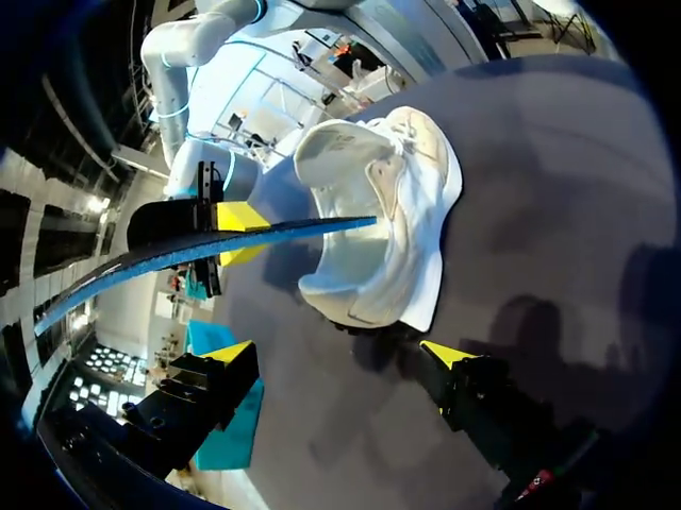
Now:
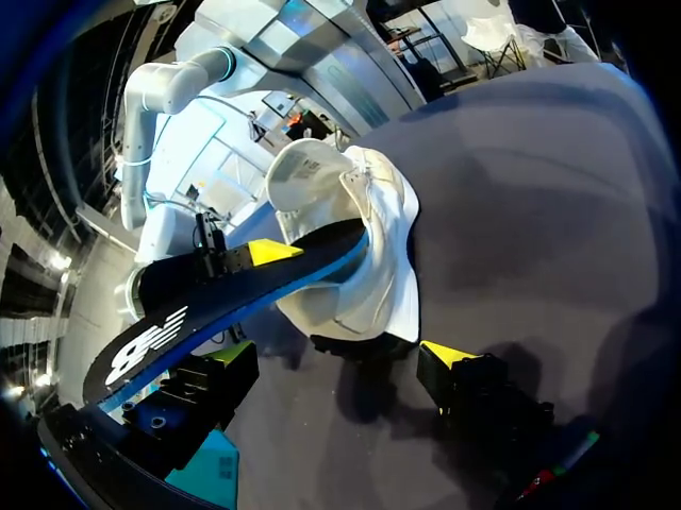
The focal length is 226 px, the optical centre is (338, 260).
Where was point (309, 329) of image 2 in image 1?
[327, 316]
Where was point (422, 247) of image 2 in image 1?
[458, 233]
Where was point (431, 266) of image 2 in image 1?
[460, 252]
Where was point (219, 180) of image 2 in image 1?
[263, 108]
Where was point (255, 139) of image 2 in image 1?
[301, 68]
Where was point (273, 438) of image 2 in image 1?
[295, 380]
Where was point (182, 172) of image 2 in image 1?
[222, 105]
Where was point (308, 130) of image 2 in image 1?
[357, 61]
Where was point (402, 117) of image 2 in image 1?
[460, 71]
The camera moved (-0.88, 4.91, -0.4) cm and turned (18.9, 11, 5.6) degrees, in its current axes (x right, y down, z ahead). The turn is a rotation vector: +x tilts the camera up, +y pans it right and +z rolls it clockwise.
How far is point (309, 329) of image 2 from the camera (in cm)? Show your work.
Match in image 1: (327, 316)
Lens distortion: small
With the camera's turn undone = (327, 316) rotated by (-18.9, -11, -5.6) degrees = (288, 412)
Disparity in y = 412 - 329 = 83 px
Pixels from centre = 412 - 260 = 152 px
Depth = (focal length * move down - pixels from centre * move ahead) / disparity = (226 * 4.91 - 152 * (-0.4)) / 83 = (1109.66 - (-60.8)) / 83 = 1170.46 / 83 = 14.1 cm
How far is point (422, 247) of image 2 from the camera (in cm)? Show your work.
Match in image 1: (458, 233)
Lens distortion: too large to triangulate
Depth by eye ≈ 22.9 cm
